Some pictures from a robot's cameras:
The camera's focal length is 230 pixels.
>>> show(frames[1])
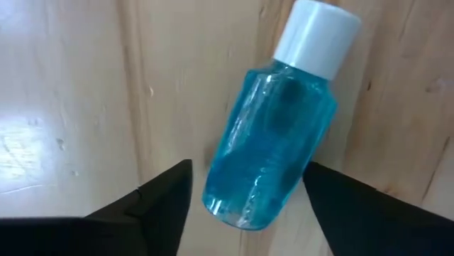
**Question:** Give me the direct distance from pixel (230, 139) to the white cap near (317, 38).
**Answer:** around 4.7 cm

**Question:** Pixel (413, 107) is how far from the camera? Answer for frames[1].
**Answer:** around 9.6 cm

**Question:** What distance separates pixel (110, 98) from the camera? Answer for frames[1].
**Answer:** around 10.6 cm

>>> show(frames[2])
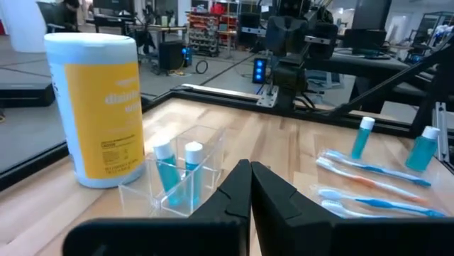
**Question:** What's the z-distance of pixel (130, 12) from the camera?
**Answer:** around 393.4 cm

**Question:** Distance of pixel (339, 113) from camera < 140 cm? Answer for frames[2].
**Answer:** yes

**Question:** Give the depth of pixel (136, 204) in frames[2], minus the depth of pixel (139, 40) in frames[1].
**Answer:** 23.1 cm

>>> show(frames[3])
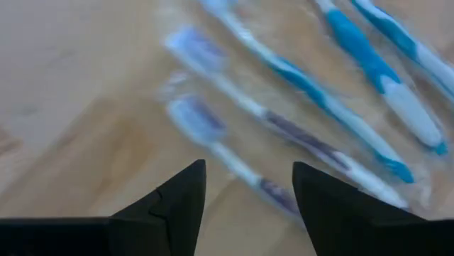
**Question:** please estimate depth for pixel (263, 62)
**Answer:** around 20.8 cm

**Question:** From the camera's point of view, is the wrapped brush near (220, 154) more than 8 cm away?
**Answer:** yes

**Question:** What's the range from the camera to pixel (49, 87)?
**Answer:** around 16.4 cm

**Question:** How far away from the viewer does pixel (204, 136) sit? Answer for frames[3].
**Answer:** around 19.4 cm

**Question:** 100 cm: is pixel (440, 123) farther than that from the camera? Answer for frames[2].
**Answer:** no

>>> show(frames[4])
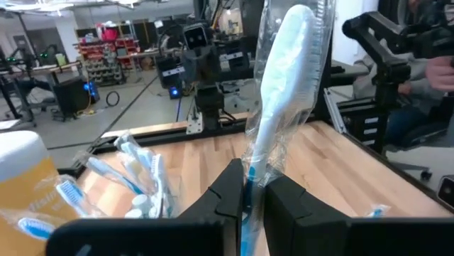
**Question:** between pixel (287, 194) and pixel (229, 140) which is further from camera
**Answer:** pixel (229, 140)

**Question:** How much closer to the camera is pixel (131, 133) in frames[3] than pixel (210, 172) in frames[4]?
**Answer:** 36.7 cm

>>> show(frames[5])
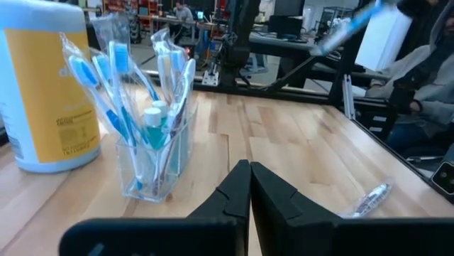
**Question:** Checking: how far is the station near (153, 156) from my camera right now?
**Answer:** around 29.2 cm

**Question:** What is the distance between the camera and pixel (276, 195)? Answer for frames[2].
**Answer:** around 7.2 cm

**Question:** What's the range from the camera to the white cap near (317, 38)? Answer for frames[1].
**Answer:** around 8.1 cm

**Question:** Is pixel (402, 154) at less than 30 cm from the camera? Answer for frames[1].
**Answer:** yes

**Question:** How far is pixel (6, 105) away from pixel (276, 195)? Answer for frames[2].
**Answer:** around 355.2 cm

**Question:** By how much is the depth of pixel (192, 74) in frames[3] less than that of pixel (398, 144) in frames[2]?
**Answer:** 38.8 cm

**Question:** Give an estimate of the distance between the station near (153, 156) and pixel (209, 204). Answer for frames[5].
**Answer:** around 24.4 cm

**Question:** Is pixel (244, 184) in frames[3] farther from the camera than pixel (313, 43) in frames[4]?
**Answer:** yes

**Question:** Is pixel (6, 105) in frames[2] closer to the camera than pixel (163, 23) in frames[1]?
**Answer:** no

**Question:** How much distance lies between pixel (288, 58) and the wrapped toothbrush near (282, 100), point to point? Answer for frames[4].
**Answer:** around 1.7 cm

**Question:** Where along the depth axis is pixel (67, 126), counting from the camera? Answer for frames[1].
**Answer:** around 11.3 cm

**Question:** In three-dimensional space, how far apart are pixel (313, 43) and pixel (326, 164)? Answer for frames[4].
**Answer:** around 46.9 cm

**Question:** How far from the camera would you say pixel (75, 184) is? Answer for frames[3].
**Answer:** around 16.8 cm

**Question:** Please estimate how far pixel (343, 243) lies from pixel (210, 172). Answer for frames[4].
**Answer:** around 51.8 cm

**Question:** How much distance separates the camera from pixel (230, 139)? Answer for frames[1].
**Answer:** around 8.8 cm

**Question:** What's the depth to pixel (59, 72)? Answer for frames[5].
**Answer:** around 28.9 cm

